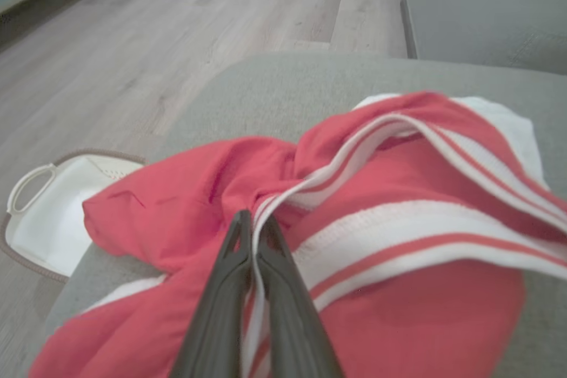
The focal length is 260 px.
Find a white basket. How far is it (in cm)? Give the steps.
Pixel: (48, 215)
Edge pixels: (21, 264), (94, 150)
Span in the image = sqrt((94 - 21)^2 + (264 - 150)^2) = 135 px
True span: about 23.6 cm
Distance = focal length * true span / span in the image = 260 * 23.6 / 135 = 45.5 cm
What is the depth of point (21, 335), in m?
0.48
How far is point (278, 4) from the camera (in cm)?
117.2
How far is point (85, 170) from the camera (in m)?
0.54
